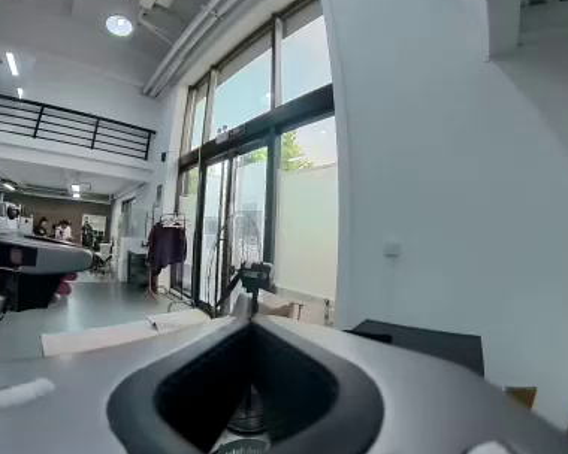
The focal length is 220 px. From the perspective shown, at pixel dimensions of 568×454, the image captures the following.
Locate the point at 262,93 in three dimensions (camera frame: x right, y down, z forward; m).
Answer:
(-0.258, -1.828, 2.784)

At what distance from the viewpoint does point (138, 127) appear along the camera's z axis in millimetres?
4233

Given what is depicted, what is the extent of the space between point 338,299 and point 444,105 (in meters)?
1.494

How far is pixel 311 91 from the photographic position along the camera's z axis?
214.4cm

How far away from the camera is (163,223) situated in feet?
11.133

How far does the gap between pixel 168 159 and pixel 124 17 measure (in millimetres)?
2890

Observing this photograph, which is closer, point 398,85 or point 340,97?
point 398,85

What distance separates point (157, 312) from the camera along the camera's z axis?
9.477 ft

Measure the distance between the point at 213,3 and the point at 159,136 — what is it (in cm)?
295.6

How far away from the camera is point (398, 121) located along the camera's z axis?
1.406 meters

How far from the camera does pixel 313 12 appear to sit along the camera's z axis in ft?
7.458

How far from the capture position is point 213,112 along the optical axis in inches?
141.79

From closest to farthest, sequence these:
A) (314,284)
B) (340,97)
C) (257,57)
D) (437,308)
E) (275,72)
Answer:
1. (437,308)
2. (340,97)
3. (314,284)
4. (275,72)
5. (257,57)

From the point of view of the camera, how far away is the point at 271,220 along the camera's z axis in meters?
2.483

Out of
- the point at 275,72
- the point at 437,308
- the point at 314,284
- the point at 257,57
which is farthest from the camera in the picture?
the point at 257,57

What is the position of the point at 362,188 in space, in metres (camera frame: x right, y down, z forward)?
(0.558, -0.263, 1.575)

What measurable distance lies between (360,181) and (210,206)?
97.92 inches

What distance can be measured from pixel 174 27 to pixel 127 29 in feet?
3.196

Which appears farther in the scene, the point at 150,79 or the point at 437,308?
the point at 150,79

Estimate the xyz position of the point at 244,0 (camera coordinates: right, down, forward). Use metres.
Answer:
(-0.488, -3.484, 2.503)

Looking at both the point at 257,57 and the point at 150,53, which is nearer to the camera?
the point at 257,57

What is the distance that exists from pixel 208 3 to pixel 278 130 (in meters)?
2.588

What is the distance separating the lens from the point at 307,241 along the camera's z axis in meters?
2.226
